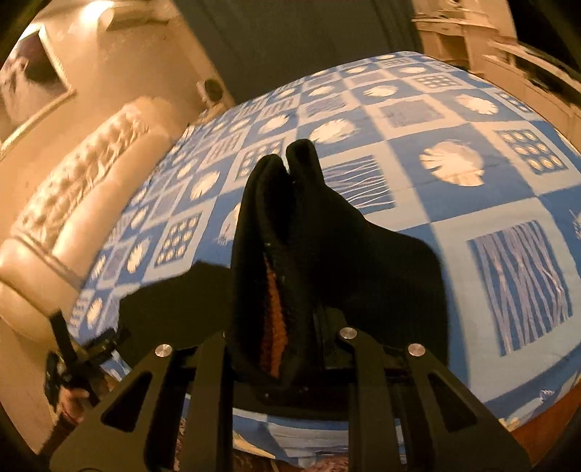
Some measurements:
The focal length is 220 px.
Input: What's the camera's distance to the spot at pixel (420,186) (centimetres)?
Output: about 32.3 centimetres
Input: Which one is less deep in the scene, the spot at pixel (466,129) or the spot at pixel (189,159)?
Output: the spot at pixel (466,129)
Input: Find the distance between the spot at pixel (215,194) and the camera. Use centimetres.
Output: about 61.6 centimetres
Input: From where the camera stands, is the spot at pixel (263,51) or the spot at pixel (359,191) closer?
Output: the spot at pixel (359,191)
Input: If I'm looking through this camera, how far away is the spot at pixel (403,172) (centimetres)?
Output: about 35.8 centimetres
